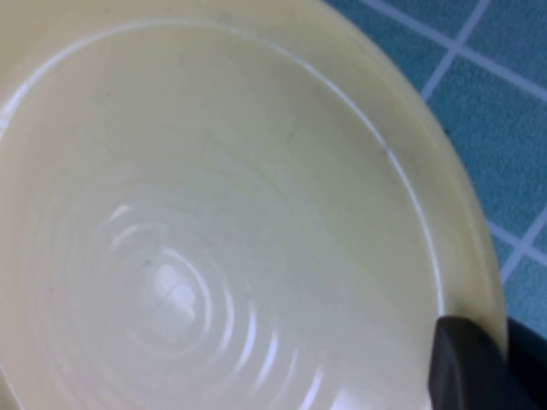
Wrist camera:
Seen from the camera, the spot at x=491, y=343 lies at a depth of 10 cm.
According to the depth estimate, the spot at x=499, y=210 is 16 cm from the camera.
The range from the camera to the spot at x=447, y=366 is 10 cm.
